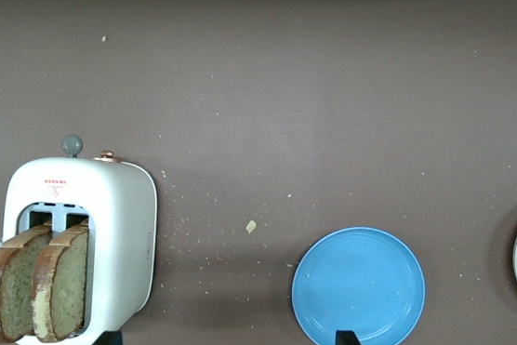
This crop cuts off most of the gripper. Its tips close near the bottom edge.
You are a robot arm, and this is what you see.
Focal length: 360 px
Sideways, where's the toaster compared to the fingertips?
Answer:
6.0 inches left
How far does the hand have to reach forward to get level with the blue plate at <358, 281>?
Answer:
approximately 14.9 inches
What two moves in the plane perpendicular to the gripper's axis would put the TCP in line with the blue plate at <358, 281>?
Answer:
6.7 inches right, then 3.6 inches down
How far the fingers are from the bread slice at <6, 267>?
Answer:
approximately 10.9 inches
